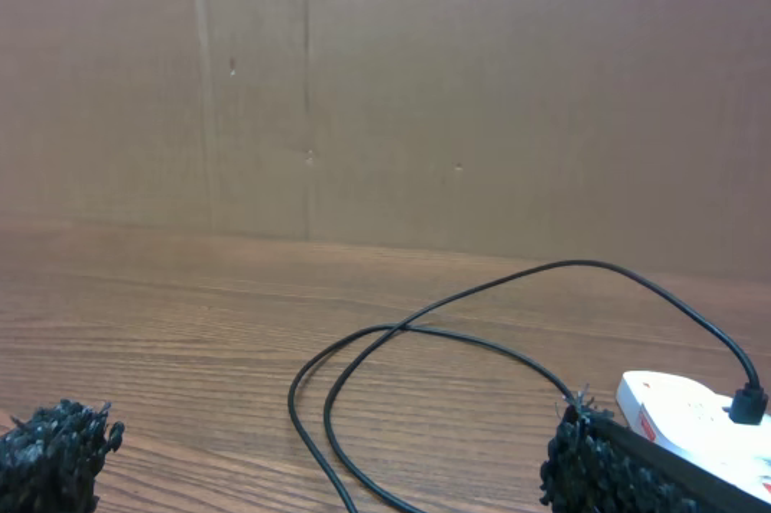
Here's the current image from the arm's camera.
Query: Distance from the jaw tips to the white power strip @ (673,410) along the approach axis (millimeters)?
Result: 152
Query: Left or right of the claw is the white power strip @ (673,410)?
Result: right
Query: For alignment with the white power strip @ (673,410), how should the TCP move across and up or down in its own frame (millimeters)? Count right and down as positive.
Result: 212, 135
